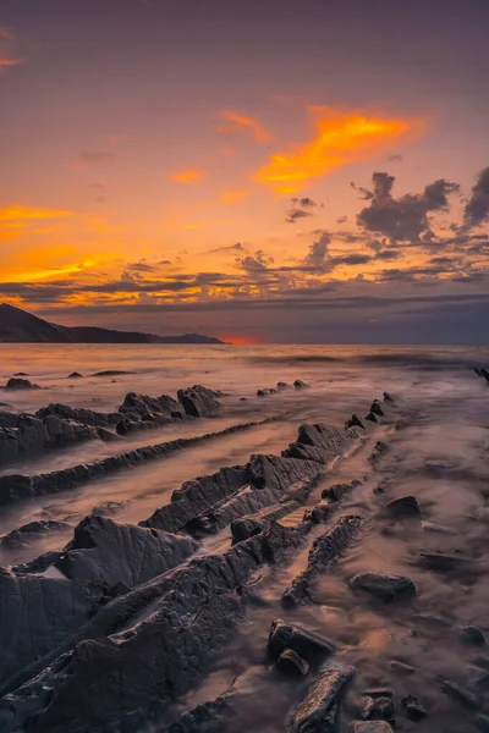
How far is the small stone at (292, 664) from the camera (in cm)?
297.5
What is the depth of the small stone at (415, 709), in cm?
264.6
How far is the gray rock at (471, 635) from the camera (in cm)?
332.6
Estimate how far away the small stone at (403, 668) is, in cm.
301.2
